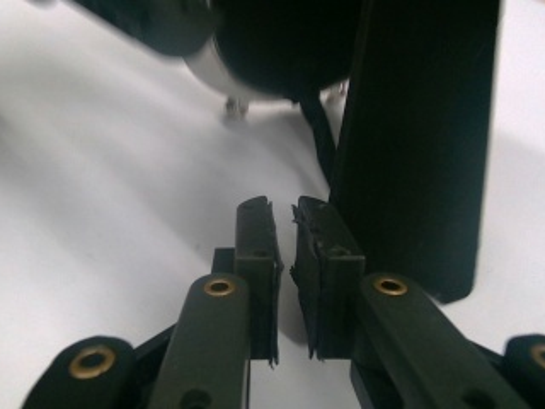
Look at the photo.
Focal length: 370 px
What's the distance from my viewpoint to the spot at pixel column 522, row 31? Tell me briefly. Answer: 28.9 cm, roughly.
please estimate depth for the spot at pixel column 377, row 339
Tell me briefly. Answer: 6.3 cm or so.
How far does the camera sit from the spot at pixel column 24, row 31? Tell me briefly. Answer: I'd say 21.7 cm.
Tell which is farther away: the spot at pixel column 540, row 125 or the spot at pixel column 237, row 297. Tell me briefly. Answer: The spot at pixel column 540, row 125.
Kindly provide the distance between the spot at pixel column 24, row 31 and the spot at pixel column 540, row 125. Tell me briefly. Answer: roughly 31.2 cm
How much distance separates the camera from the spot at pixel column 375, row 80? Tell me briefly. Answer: 12.5 cm.
